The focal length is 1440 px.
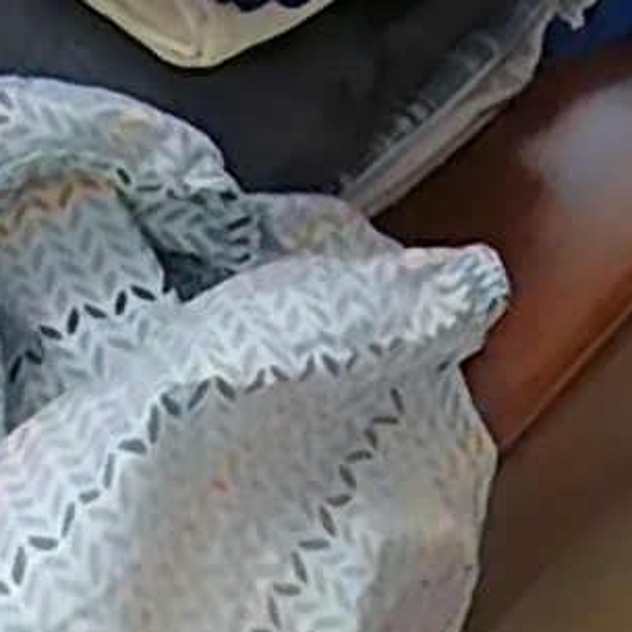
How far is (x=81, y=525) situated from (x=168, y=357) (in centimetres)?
7.0

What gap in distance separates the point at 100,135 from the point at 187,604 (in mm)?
187

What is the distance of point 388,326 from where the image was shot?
547 mm

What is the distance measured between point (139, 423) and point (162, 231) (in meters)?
0.137

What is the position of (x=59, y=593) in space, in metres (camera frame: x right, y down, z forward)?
(-0.084, 0.090, 0.473)

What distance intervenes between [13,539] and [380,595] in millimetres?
174

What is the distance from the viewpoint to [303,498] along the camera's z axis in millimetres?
581

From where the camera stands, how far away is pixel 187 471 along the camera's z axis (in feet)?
1.687

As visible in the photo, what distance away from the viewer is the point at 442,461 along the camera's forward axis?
0.640 m

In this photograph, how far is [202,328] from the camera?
0.523 meters

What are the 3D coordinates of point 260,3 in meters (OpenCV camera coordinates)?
(-0.020, -0.115, 0.522)

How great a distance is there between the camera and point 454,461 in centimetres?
64.3

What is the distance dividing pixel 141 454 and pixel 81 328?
0.115m

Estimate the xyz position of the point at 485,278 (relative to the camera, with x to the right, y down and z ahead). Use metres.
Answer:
(0.066, -0.015, 0.571)

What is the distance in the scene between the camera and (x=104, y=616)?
18.80 inches

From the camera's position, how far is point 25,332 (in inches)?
23.75

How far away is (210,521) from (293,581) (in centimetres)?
5.1

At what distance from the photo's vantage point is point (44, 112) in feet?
1.871
